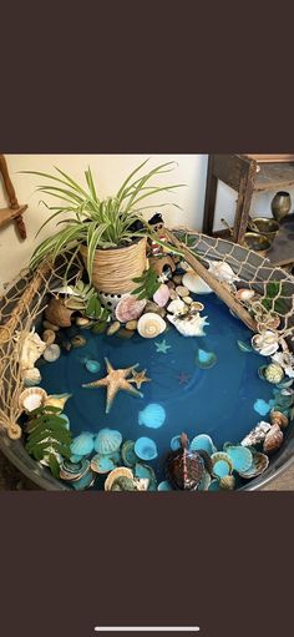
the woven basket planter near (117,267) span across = 0.13 meters
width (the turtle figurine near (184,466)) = 0.08 meters
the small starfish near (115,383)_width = 0.12 meters
